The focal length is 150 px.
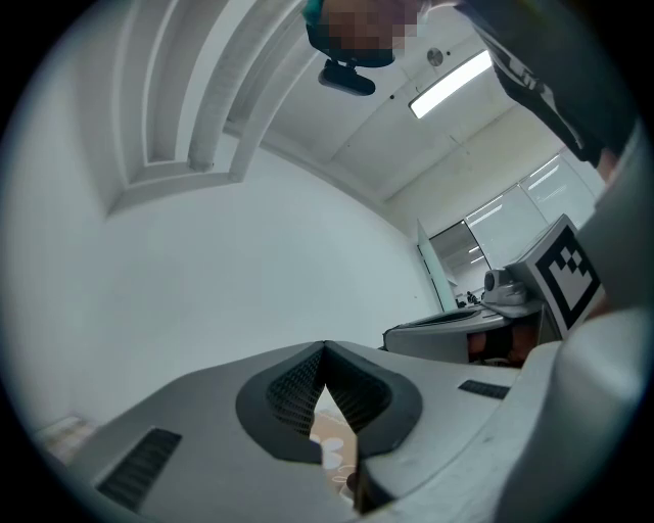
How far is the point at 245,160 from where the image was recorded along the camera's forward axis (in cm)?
63.9

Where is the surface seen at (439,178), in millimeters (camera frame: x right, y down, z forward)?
(2176, -1616, 2387)

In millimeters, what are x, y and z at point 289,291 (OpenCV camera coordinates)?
(-167, 134, 659)

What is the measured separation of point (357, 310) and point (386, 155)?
2504 millimetres

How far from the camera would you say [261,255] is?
0.644m

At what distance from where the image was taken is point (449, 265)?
3.195 meters

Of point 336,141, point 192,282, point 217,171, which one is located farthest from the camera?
point 336,141

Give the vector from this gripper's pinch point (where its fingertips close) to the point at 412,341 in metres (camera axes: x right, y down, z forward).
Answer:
(0.062, 0.013, -0.001)

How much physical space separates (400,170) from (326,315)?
112.95 inches

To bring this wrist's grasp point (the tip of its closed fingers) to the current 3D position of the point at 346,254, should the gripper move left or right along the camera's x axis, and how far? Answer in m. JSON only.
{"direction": "right", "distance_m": 0.126}

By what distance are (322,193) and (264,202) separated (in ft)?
2.003

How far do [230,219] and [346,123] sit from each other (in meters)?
1.888

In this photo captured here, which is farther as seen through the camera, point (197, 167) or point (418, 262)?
point (418, 262)

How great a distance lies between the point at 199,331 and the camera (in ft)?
1.243

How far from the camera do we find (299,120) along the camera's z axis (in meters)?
1.415

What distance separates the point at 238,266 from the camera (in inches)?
22.03

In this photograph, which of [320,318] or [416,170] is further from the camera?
[416,170]

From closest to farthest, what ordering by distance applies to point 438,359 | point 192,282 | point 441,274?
point 438,359 < point 192,282 < point 441,274

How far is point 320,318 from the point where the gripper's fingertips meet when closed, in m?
0.626

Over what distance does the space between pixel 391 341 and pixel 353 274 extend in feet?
2.912

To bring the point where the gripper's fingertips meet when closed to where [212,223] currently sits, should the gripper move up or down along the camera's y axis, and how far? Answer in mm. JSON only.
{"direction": "up", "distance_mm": 214}

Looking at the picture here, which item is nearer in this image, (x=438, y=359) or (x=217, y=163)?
(x=438, y=359)

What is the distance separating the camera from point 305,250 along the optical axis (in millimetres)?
830

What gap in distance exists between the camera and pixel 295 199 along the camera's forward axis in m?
0.981

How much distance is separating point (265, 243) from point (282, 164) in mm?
794

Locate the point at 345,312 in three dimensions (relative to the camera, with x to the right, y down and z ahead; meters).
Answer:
(0.100, 0.278, 0.815)

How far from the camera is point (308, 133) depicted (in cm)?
158.0
